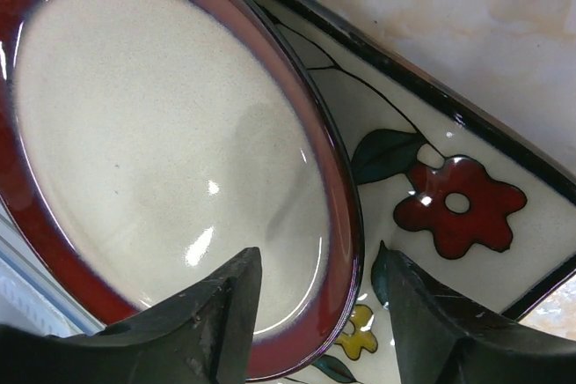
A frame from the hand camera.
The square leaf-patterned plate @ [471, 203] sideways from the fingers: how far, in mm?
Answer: It's 49 millimetres right.
